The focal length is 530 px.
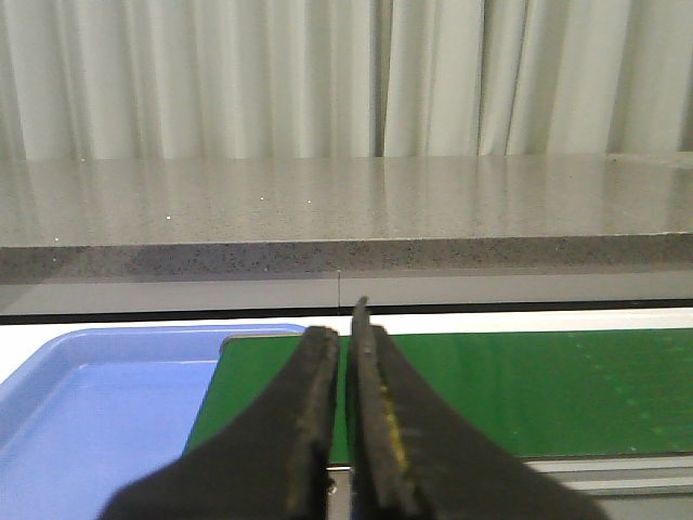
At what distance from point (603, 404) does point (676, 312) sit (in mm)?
359

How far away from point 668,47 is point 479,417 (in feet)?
3.809

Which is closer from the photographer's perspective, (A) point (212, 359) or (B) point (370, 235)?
(A) point (212, 359)

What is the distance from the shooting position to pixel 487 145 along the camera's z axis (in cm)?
120.9

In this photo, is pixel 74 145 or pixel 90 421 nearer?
pixel 90 421

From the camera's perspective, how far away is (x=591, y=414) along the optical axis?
33.9cm

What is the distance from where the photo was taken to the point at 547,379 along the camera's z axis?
1.234 feet

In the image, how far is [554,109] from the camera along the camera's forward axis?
121.2 centimetres

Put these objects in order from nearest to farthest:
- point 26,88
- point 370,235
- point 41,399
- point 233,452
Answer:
point 233,452, point 41,399, point 370,235, point 26,88

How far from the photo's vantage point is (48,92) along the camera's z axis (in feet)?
3.586

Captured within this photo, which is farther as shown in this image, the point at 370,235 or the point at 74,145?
the point at 74,145

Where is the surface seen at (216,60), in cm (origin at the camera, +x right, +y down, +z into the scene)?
(-27.1, -36.2, 110.0)

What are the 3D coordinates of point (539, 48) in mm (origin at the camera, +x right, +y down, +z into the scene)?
(409, -399, 1138)

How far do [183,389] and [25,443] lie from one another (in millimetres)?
125

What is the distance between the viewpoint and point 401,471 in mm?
66

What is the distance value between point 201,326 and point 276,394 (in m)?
0.482

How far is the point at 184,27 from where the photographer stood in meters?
1.068

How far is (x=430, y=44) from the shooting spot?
44.34 inches

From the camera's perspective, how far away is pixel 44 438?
42.4cm

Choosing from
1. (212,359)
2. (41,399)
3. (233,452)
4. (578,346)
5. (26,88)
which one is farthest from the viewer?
(26,88)

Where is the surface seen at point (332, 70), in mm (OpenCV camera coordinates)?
(-31, -349, 1128)

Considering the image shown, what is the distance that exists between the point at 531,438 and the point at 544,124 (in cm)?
103.0

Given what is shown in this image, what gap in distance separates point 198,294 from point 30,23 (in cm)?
76.9
